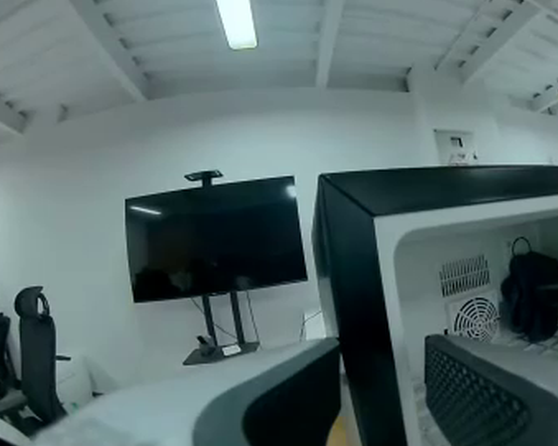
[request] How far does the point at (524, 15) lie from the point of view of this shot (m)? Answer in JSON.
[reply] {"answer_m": 0.92}
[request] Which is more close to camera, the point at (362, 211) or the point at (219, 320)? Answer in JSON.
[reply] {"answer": "point at (362, 211)"}
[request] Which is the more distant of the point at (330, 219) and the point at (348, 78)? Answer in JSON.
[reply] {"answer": "point at (348, 78)"}
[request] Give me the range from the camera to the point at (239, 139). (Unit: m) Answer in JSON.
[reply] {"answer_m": 2.25}
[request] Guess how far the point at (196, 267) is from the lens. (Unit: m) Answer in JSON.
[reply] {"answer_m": 1.72}
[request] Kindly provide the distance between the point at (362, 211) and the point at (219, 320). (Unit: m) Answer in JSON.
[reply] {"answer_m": 2.10}
